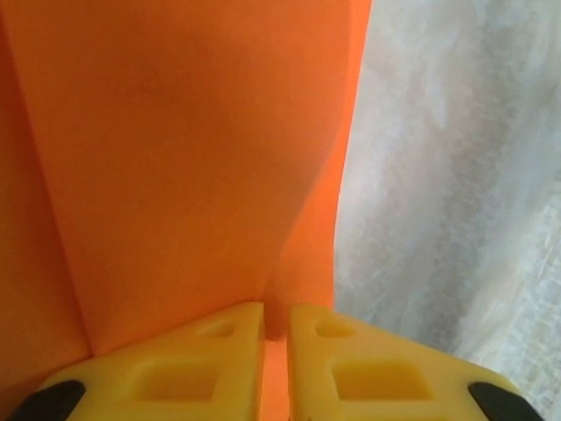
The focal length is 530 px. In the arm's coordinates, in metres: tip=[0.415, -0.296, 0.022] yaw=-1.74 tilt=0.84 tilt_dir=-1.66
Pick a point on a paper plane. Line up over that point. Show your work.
Paper plane: pixel (146, 77)
Spot straight below the gripper: (264, 319)
Offset right in the image ≈ -0.021 m
Offset up in the image ≈ 0.049 m
Image right, in the arm's axes = (cos(yaw), sin(yaw)) = (cos(-1.74), sin(-1.74)) = (-0.168, -0.986)
Image up, in the arm's axes = (-sin(yaw), cos(yaw)) = (0.986, -0.168)
Move = offset right × image right + offset up × image up = -0.021 × (-0.168, -0.986) + 0.049 × (0.986, -0.168) = (0.052, 0.012) m
Goal = tip + move = (0.415, -0.296) + (0.052, 0.012) = (0.467, -0.284) m
Distance to move = √(0.052² + 0.012²) = 0.053 m
Lined up already (within 0.02 m)? 0.053 ≥ 0.02, so no
